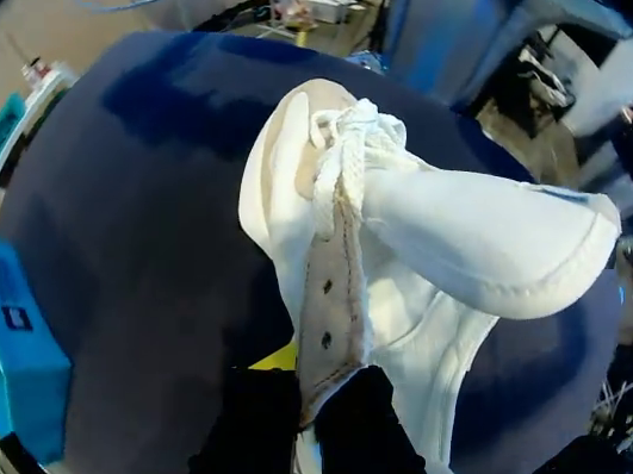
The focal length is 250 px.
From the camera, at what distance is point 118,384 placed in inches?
8.08

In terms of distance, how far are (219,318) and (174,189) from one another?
0.169 m

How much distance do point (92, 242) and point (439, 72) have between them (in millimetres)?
824

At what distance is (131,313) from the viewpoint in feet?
0.765

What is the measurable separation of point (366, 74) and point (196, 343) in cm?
44.7

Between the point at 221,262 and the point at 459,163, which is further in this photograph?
the point at 459,163

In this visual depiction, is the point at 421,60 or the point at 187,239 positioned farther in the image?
the point at 421,60

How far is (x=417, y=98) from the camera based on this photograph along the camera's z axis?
33.3cm

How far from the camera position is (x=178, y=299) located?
24.2 cm

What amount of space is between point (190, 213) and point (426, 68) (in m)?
0.662

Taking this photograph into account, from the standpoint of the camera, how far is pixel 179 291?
245mm

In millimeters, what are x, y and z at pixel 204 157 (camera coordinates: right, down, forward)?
(-143, -103, 291)

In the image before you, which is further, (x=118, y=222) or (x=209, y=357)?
(x=118, y=222)

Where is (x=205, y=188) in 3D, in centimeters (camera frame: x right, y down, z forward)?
(-13.2, -5.9, 27.8)

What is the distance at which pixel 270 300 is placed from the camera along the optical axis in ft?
0.809

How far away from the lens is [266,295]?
24.8 centimetres

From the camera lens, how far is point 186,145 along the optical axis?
0.296 meters
